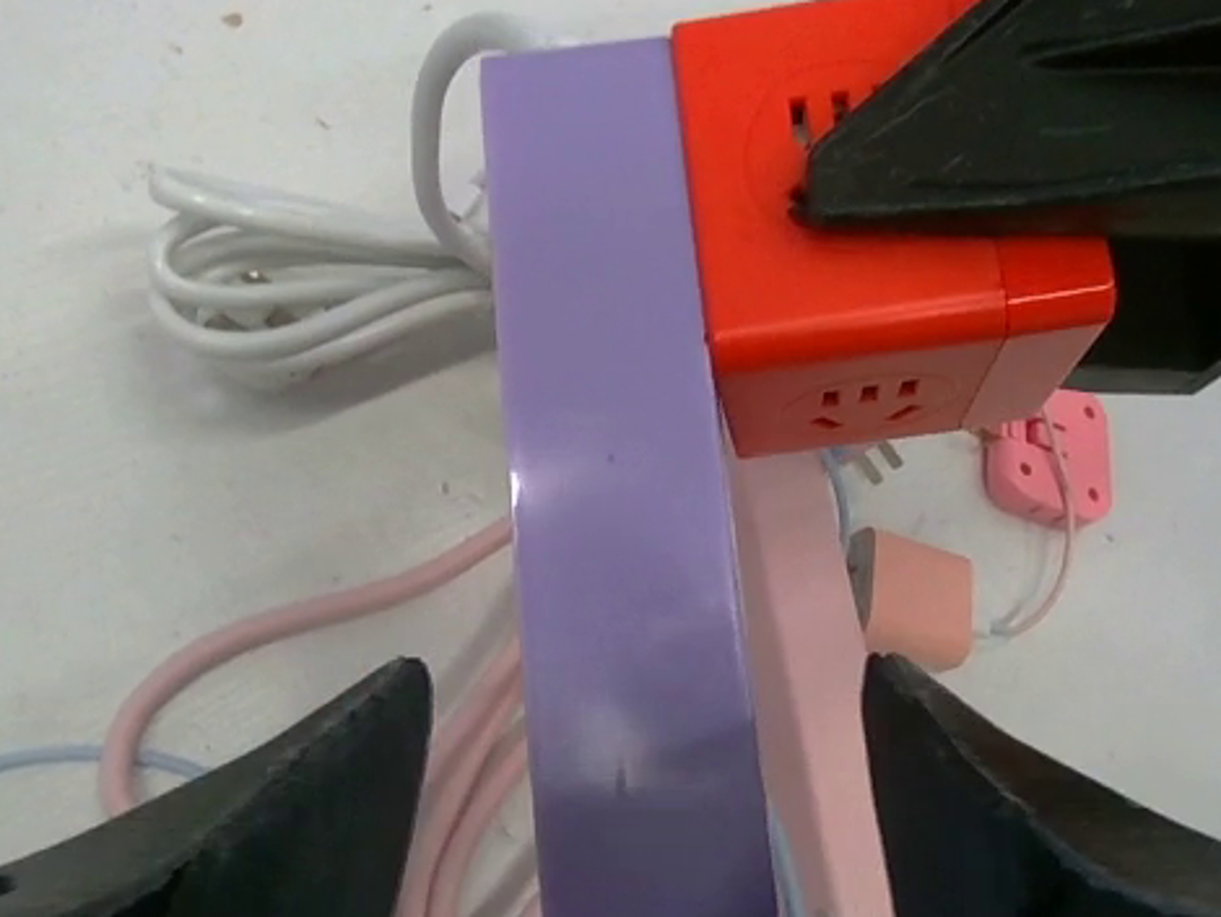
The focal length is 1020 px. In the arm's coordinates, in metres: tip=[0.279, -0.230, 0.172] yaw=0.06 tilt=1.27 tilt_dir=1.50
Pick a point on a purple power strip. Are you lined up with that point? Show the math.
Purple power strip: at (655, 879)
Spot straight below the gripper: (649, 671)
Offset right in the picture ≈ -0.002 m
Offset up in the picture ≈ -0.029 m
Picture right, in the arm's axes = (cos(yaw), sin(yaw)) = (cos(0.06), sin(0.06)) = (0.998, 0.060)
Picture up, in the arm's axes = (-sin(yaw), cos(yaw)) = (-0.060, 0.998)
Move = offset right × picture right + offset up × picture up = -0.002 × (0.998, 0.060) + (-0.029) × (-0.060, 0.998) = (0.000, -0.029) m
Target = tip + move = (0.279, -0.230) + (0.000, -0.029) = (0.279, -0.259) m
Length of the move = √(0.000² + (-0.029)²) = 0.029 m
Lined up (within 0.02 m)? 0.029 ≥ 0.02, so no
